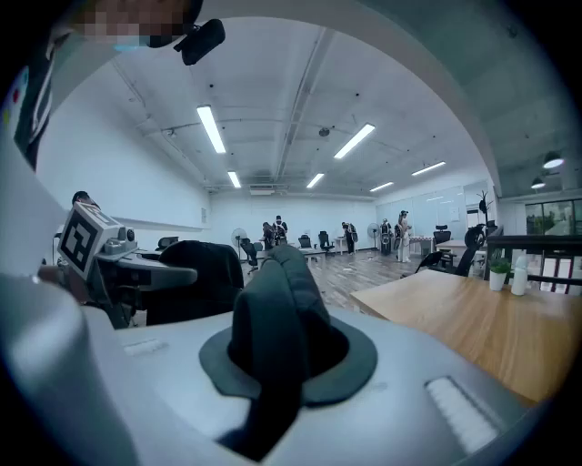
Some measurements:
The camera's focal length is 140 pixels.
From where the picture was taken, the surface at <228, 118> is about 2.18 m away.
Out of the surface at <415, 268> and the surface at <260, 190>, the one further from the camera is the surface at <260, 190>.
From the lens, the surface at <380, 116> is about 2.32 m away.
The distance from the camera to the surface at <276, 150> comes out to 3.41 m.
